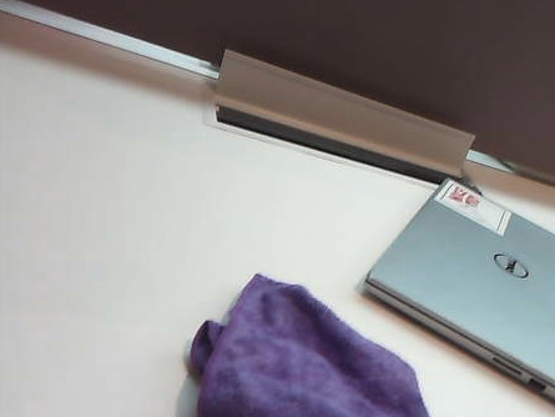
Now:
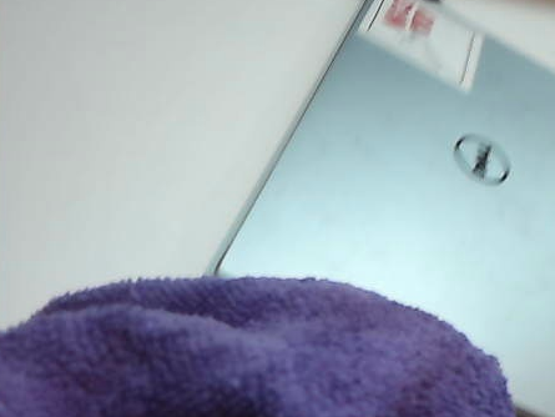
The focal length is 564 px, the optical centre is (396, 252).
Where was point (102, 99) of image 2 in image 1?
[304, 210]
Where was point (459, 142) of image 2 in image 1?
[496, 255]
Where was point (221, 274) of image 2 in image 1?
[366, 283]
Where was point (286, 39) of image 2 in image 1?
[393, 201]
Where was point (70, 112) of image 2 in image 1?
[290, 213]
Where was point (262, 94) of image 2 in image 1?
[381, 222]
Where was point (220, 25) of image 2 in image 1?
[358, 190]
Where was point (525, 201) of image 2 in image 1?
[540, 289]
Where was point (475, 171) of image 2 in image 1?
[507, 269]
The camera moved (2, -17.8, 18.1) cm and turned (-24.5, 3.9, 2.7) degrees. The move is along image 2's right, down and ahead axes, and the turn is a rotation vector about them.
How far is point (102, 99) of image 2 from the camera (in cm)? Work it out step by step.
Same point in image 1: (304, 210)
Lens distortion: small
Corrected for the turn = (304, 210) rotated by (24.5, -3.9, -2.7) degrees = (239, -54)
Shift in y = -54 - 99 = -153 px
Pixels from centre = -54 - 252 = -306 px
Depth = (focal length * move down - pixels from centre * move ahead) / shift = (564 * (-17.8) - (-306) * 18.1) / (-153) = (-10039.2 - (-5538.6)) / (-153) = -4500.6 / (-153) = 29.4 cm
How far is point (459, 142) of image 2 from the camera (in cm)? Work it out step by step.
Same point in image 1: (496, 255)
Lens distortion: small
Corrected for the turn = (496, 255) rotated by (24.5, -3.9, -2.7) degrees = (458, -5)
Shift in y = -5 - 142 = -147 px
Pixels from centre = -5 - 252 = -257 px
Depth = (focal length * move down - pixels from centre * move ahead) / shift = (564 * (-17.8) - (-257) * 18.1) / (-147) = (-10039.2 - (-4651.7)) / (-147) = -5387.5 / (-147) = 36.6 cm
